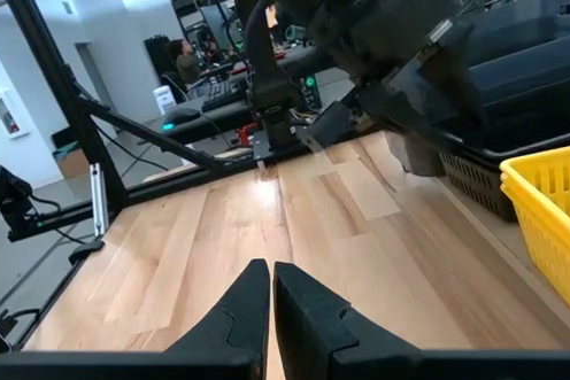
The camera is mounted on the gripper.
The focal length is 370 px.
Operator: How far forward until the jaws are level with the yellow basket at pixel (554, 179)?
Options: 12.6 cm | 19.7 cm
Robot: 12.6 cm
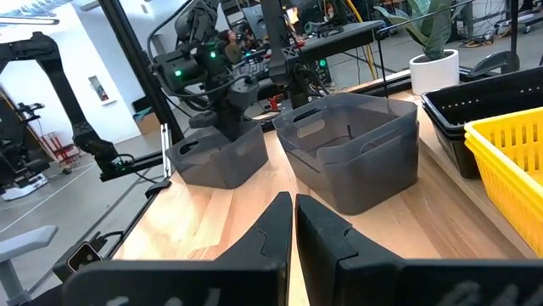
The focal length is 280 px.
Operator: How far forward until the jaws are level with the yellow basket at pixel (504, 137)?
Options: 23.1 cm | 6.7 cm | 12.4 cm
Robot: 12.4 cm
